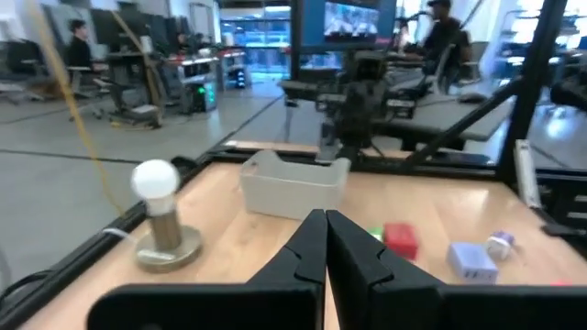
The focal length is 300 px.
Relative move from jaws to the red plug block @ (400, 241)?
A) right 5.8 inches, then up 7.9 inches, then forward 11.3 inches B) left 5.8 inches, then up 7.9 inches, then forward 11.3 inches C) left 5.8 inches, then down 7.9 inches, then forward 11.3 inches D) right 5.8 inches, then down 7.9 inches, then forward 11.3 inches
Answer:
D)
